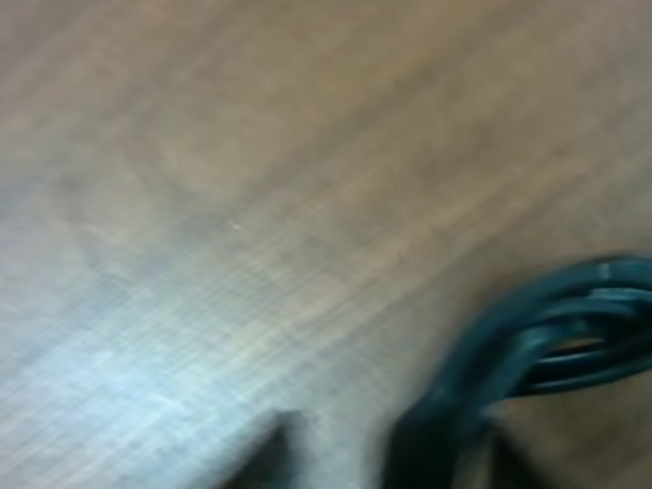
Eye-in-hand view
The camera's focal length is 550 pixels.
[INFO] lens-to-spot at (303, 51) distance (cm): 19
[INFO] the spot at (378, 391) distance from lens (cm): 17
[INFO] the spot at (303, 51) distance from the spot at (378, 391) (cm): 11
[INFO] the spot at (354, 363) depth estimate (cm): 17
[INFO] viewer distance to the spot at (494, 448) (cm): 16
